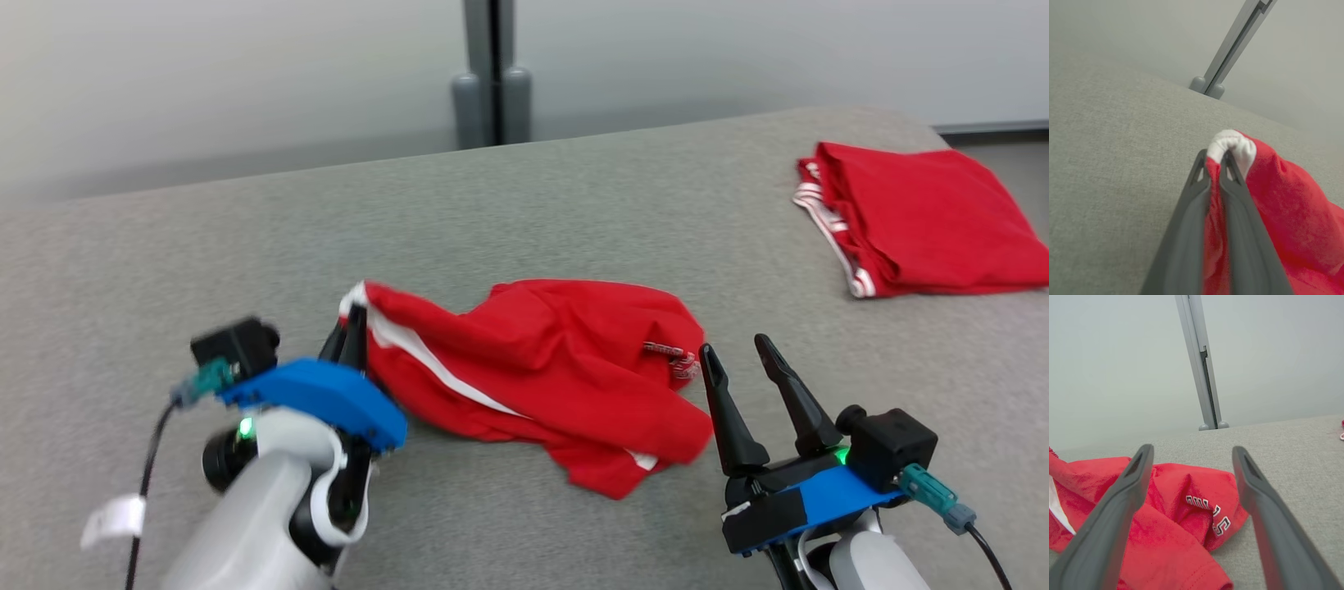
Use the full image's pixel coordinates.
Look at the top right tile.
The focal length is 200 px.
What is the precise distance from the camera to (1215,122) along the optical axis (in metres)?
0.30

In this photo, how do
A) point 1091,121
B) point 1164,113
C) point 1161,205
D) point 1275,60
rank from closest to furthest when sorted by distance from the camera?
point 1161,205
point 1091,121
point 1164,113
point 1275,60

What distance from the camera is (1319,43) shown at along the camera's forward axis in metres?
0.51

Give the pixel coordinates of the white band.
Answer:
[1230,143]

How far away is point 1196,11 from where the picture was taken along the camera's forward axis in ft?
1.53

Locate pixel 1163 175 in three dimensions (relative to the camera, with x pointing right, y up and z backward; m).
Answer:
(-0.033, -0.028, -0.205)

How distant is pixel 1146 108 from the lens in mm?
258

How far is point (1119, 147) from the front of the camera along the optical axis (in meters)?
0.21

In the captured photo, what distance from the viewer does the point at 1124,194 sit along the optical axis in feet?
0.59

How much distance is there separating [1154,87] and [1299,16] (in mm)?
437

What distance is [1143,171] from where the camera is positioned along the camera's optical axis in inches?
7.87

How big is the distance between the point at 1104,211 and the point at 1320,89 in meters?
0.72

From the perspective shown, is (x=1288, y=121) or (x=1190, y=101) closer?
(x=1190, y=101)

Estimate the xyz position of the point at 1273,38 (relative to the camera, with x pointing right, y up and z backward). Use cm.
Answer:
(20.6, 29.6, -50.7)

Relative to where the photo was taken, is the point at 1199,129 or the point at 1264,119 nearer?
the point at 1199,129

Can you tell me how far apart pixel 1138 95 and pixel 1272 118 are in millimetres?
601

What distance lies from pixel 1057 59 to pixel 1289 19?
19.97 inches

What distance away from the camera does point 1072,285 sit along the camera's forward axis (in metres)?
0.14
